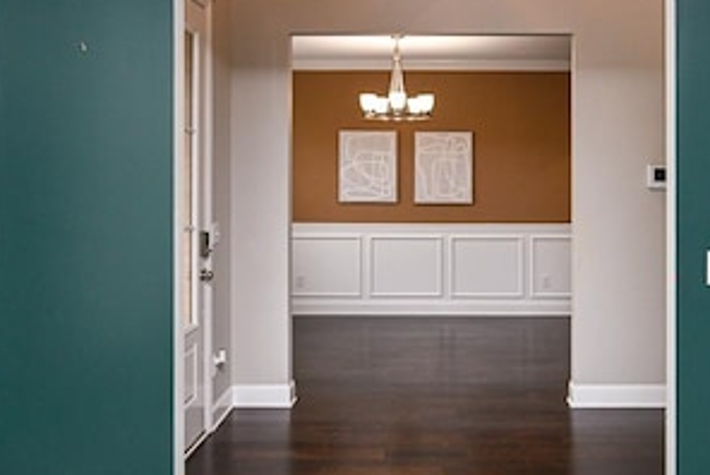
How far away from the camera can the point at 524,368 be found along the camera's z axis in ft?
27.9

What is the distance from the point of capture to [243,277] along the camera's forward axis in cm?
700

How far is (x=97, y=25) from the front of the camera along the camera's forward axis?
3.82 m

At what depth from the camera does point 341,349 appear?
31.7 feet

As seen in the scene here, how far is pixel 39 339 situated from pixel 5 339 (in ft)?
0.35

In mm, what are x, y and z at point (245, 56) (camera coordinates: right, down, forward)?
(-655, -1089, 7044)

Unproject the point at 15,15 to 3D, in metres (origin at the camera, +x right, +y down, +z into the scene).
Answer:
(-1.10, -0.72, 3.82)

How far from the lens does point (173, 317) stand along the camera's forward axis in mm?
3819

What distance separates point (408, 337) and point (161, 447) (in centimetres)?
678

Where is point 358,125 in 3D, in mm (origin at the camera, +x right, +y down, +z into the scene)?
(45, -1203, 12548)

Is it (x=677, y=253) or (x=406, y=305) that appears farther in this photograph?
(x=406, y=305)

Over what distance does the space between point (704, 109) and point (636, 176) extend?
3.17 metres

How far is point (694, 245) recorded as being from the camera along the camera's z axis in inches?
147

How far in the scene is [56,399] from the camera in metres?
3.81

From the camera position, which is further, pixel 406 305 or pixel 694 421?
pixel 406 305

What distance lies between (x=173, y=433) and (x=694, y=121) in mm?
2007

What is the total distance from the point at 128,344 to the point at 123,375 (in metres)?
0.11

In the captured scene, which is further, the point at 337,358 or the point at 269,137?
the point at 337,358

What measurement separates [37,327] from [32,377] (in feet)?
0.55

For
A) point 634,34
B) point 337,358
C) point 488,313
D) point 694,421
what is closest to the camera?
point 694,421

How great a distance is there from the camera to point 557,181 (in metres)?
12.4

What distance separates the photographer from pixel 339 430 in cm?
625

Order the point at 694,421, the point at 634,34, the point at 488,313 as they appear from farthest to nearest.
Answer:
the point at 488,313, the point at 634,34, the point at 694,421
